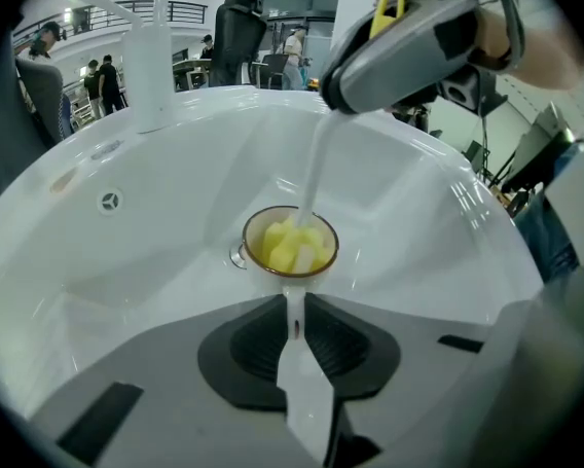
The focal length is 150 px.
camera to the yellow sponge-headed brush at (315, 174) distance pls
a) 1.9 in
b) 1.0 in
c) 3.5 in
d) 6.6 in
c
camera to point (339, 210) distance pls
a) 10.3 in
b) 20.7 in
a
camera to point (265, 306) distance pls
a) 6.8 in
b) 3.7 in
b
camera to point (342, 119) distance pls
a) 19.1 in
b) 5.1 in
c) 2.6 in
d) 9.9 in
c
